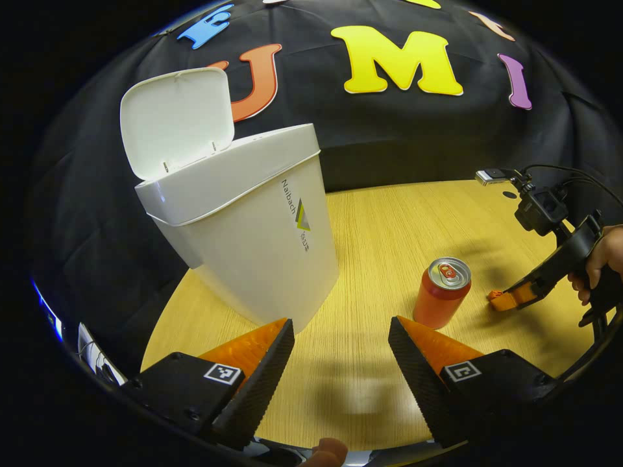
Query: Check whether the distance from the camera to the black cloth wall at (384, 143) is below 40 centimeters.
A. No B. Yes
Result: A
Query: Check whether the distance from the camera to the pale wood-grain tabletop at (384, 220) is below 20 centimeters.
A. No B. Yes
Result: A
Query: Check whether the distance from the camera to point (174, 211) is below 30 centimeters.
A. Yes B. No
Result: A
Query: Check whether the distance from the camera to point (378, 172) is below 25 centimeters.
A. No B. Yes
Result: A
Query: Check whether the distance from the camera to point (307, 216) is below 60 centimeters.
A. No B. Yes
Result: B
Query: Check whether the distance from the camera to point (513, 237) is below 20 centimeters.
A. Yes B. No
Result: B
